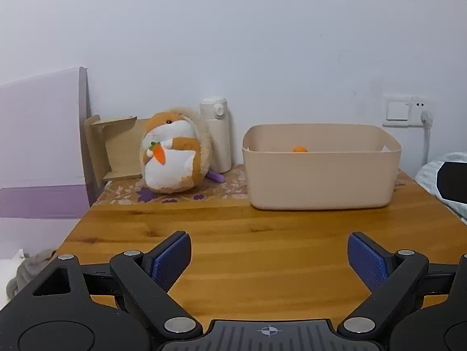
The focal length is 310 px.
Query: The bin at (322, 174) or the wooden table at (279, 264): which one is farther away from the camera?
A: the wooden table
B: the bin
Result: B: the bin
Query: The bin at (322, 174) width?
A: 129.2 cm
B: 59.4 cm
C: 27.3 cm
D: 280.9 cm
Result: C: 27.3 cm
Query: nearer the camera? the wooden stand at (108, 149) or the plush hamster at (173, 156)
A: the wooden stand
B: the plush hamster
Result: B: the plush hamster
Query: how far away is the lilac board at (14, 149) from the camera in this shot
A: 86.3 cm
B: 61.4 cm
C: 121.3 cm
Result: B: 61.4 cm
